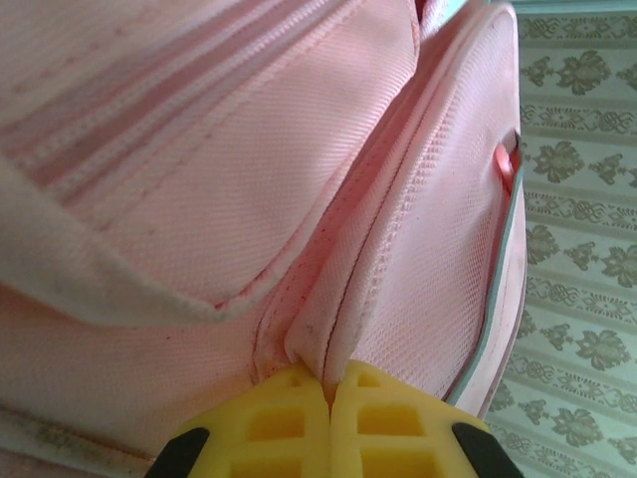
Which of the surface at (565, 358) and the surface at (334, 437) is at the greater distance from the camera?
Answer:
I'd go with the surface at (565, 358).
What distance is the surface at (406, 398) from the camera at? Give it in m. No need to be exact.
Answer:
Close to 0.07 m.
Tell me how far it is between the surface at (406, 398) and the surface at (565, 358). Give it in m. No need to be exact.
Answer:
Approximately 0.70 m.
